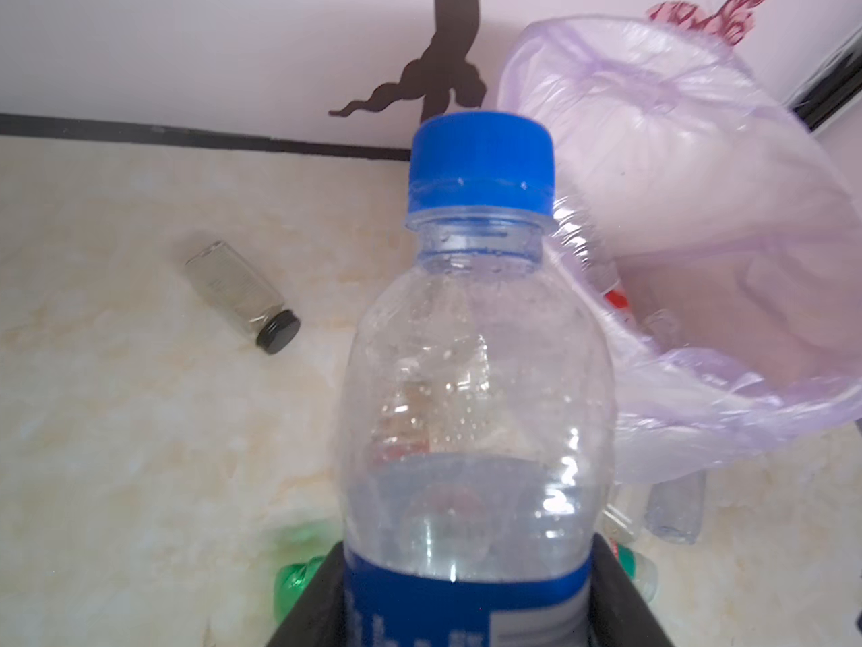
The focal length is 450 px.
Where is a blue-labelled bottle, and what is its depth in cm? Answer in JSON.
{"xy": [478, 399], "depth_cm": 7.7}
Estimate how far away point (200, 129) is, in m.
0.534
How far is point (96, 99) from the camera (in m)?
0.478
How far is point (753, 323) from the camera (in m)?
0.349
